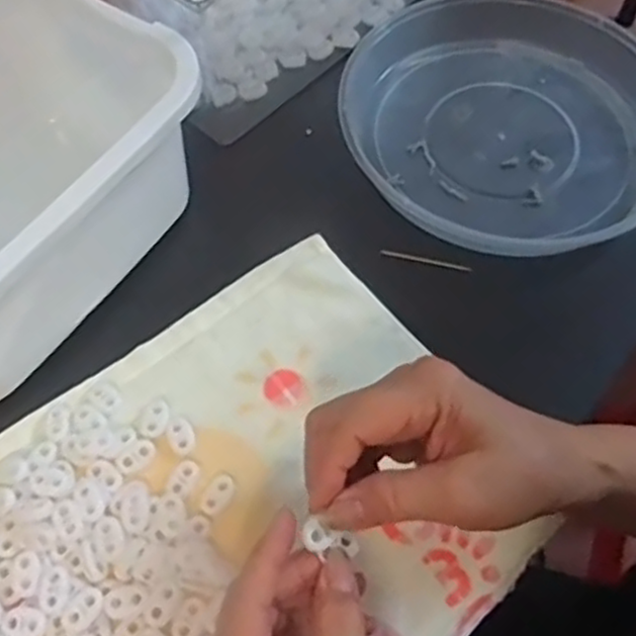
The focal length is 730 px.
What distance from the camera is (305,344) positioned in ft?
1.496

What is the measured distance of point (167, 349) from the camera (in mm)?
453

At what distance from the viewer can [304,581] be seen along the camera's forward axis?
0.328m

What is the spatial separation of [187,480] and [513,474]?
18.5 centimetres

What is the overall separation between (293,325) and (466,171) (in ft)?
0.568

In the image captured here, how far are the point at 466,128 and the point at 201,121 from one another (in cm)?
19.7

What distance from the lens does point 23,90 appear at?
1.642 ft

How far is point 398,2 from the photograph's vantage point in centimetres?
60.0

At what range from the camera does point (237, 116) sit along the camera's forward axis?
0.548 m

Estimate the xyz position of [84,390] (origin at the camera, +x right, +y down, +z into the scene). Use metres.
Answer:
(-0.142, 0.043, 0.443)

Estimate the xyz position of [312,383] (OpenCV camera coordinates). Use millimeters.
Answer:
(-4, 38, 444)

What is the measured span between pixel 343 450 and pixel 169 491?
134 millimetres

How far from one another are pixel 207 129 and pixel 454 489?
0.336 m

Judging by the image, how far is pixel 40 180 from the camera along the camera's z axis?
550 mm

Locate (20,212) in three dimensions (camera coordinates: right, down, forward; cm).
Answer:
(-23.1, -8.3, 55.5)

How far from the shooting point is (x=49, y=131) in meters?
0.530

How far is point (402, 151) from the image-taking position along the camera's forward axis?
529mm

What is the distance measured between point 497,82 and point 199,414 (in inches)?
13.56

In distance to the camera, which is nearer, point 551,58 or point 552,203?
point 552,203
